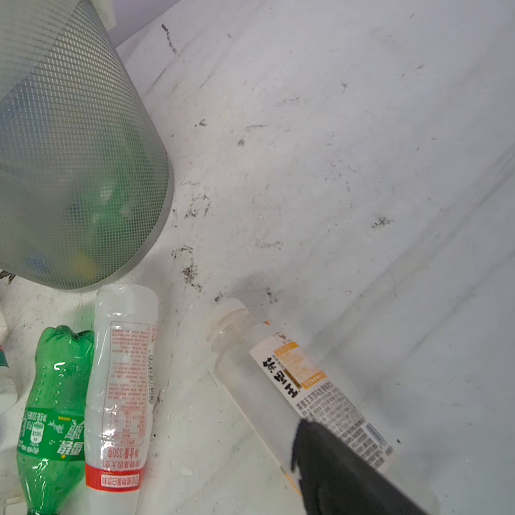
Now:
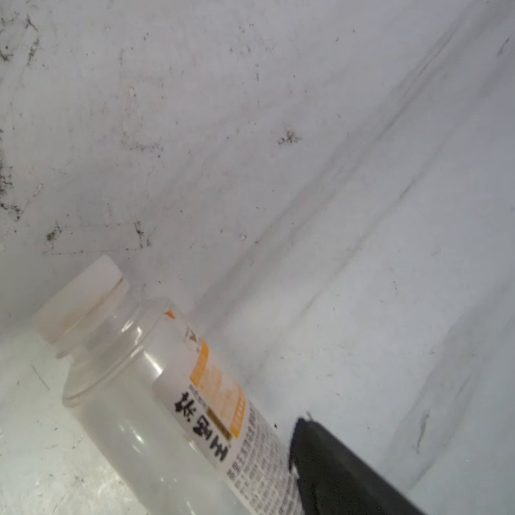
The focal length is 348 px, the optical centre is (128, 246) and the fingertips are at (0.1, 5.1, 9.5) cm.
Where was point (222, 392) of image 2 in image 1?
[299, 366]
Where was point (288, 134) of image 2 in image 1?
[379, 219]
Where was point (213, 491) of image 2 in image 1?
[285, 410]
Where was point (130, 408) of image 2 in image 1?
[243, 368]
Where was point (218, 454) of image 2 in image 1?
[290, 393]
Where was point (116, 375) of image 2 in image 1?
[234, 351]
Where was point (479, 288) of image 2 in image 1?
out of view
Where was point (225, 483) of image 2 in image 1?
[293, 408]
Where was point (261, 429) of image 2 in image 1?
[333, 395]
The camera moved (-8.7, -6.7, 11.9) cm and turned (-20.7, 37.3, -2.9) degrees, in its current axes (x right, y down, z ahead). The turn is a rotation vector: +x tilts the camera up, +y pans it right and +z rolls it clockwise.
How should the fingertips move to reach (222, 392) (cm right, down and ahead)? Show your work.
Same point in image 1: (299, 366)
Lens distortion: small
Without the rotation = (299, 366) rotated by (20.7, -37.3, 2.9) degrees = (53, 229)
Shift in x = 53 - 222 = -169 px
Pixels from centre = 53 - 128 = -75 px
Depth = (focal length * move right - pixels from centre * move ahead) / shift = (348 * (-8.7) - (-75) * 11.9) / (-169) = (-3027.6 - (-892.5)) / (-169) = -2135.1 / (-169) = 12.6 cm
Right of the camera ≈ 3.4 cm
Down from the camera ≈ 5.0 cm
From the fingertips = (right, down, depth) - fingertips = (3.4, 5.0, 12.6) - (0.1, 5.1, 9.5) = (3.3, -0.1, 3.1) cm
Would closing now pinch that exact spot? no
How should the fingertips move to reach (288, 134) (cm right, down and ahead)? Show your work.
Same point in image 1: (379, 219)
Lens distortion: small
Without the rotation = (379, 219) rotated by (20.7, -37.3, 2.9) degrees = (129, 105)
Shift in x = 129 - 288 = -159 px
Pixels from centre = 129 - 128 = 1 px
Depth = (focal length * move right - pixels from centre * move ahead) / shift = (348 * (-8.7) - 1 * 11.9) / (-159) = (-3027.6 - 11.9) / (-159) = -3039.5 / (-159) = 19.1 cm
Right of the camera ≈ 8.8 cm
Down from the camera ≈ -5.7 cm
From the fingertips = (right, down, depth) - fingertips = (8.8, -5.7, 19.1) - (0.1, 5.1, 9.5) = (8.7, -10.8, 9.6) cm
Would closing now pinch that exact spot? no
